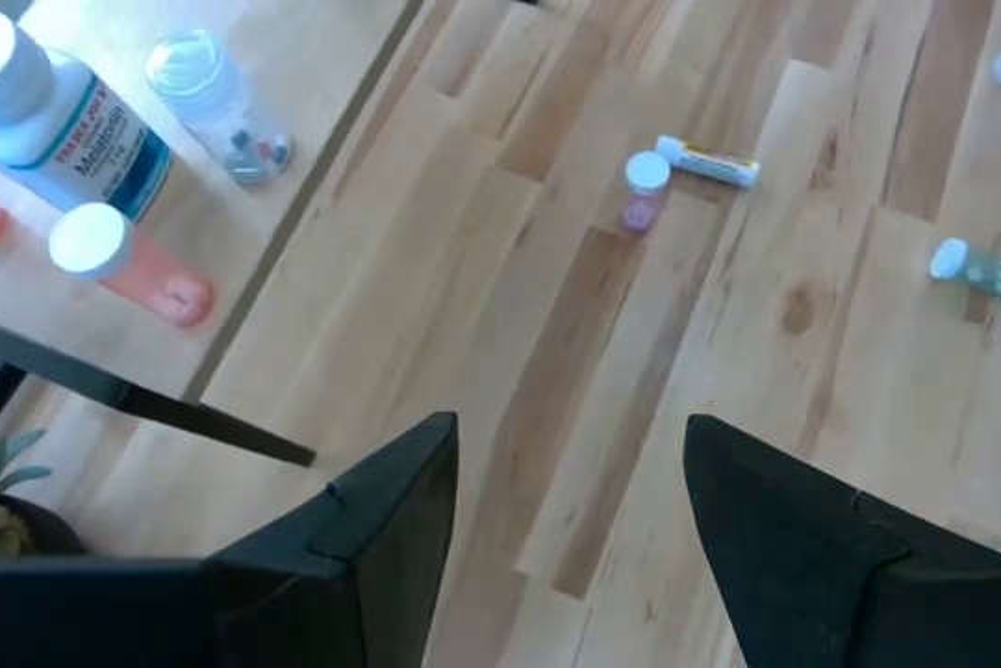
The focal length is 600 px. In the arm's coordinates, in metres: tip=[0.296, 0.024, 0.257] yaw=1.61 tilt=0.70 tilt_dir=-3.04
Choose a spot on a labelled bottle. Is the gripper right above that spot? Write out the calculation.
Labelled bottle: pixel (39, 119)
Where the gripper would land: (572, 522)
Gap right in the picture ~ -0.190 m
Gap up in the picture ~ 0.129 m
Picture right, in the arm's axes = (cos(yaw), sin(yaw)) = (cos(1.61), sin(1.61)) = (-0.039, 0.999)
Picture up, in the arm's axes = (-sin(yaw), cos(yaw)) = (-0.999, -0.039)
Move = gap right * picture right + gap up * picture up = -0.190 * (-0.039, 0.999) + 0.129 * (-0.999, -0.039) = (-0.121, -0.195) m
Goal = tip + move = (0.296, 0.024) + (-0.121, -0.195) = (0.175, -0.171) m
Length of the move = sqrt((-0.121)**2 + (-0.195)**2) = 0.229 m
Lined up (within 0.02 m)? 0.229 >= 0.02, so no
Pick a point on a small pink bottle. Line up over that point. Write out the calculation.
Small pink bottle: pixel (102, 249)
Where the gripper would land: (572, 522)
Gap right in the picture ~ -0.156 m
Gap up in the picture ~ 0.076 m
Picture right, in the arm's axes = (cos(yaw), sin(yaw)) = (cos(1.61), sin(1.61)) = (-0.039, 0.999)
Picture up, in the arm's axes = (-sin(yaw), cos(yaw)) = (-0.999, -0.039)
Move = gap right * picture right + gap up * picture up = -0.156 * (-0.039, 0.999) + 0.076 * (-0.999, -0.039) = (-0.070, -0.159) m
Goal = tip + move = (0.296, 0.024) + (-0.070, -0.159) = (0.226, -0.135) m
Length of the move = sqrt((-0.070)**2 + (-0.159)**2) = 0.174 m
Lined up before the move (within 0.02 m)? 0.174 >= 0.02, so no
